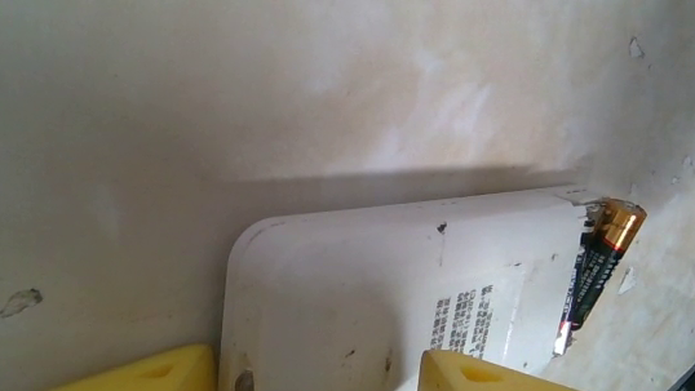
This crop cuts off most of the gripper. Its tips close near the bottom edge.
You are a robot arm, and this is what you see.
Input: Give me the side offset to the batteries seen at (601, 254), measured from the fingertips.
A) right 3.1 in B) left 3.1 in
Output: A) right 3.1 in
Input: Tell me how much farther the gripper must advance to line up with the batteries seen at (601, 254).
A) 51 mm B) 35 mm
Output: A) 51 mm
